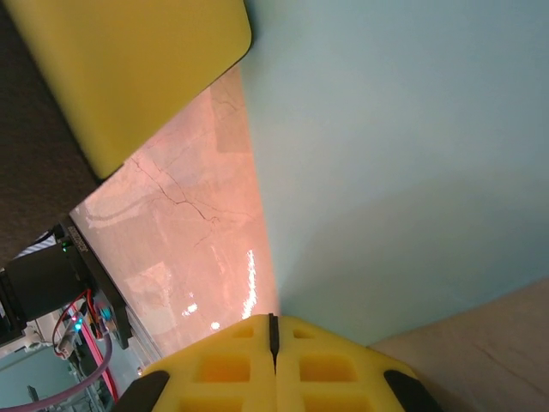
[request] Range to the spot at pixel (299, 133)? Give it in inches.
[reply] 2.6in.
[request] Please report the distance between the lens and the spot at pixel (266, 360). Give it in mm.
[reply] 66mm.
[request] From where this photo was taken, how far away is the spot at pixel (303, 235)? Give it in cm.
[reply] 7.6cm.
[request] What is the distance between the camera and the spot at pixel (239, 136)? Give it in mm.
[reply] 81mm.
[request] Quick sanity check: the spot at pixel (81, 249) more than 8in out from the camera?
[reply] Yep.
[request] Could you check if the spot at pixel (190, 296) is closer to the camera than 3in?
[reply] Nope.
